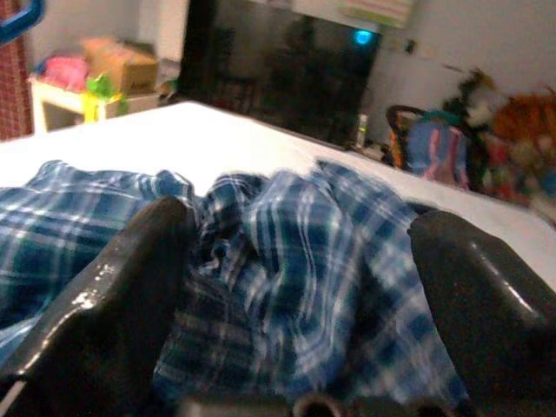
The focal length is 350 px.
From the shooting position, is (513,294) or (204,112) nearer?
(513,294)

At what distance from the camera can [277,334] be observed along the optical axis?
0.15 m

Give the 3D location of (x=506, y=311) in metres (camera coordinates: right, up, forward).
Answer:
(0.042, -0.019, 0.064)

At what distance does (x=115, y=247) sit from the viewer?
70 mm

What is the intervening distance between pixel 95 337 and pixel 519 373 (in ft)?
0.24

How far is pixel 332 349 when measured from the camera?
0.13 m

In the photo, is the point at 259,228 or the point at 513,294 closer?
the point at 513,294

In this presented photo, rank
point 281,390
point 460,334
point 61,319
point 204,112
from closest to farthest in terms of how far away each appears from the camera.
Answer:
point 61,319
point 460,334
point 281,390
point 204,112

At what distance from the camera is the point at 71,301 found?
59 mm

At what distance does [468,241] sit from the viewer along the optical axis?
0.08 meters

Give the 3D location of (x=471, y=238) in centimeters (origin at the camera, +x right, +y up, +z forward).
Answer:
(4.4, -0.7, 7.9)

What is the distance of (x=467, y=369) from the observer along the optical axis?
0.249 ft

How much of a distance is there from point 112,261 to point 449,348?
0.251ft

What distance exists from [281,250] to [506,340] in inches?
4.13

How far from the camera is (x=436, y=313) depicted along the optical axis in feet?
0.29

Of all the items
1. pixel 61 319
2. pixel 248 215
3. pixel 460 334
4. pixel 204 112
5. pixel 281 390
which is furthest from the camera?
pixel 204 112

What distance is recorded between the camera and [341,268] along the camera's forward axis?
0.15m

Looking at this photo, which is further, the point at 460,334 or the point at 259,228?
the point at 259,228

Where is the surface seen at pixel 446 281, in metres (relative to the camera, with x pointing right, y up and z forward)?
(0.040, -0.018, 0.083)

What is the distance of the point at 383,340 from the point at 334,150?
609mm

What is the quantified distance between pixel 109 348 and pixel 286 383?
0.09 metres

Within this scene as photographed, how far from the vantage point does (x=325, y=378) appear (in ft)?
0.42

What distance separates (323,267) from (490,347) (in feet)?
0.28
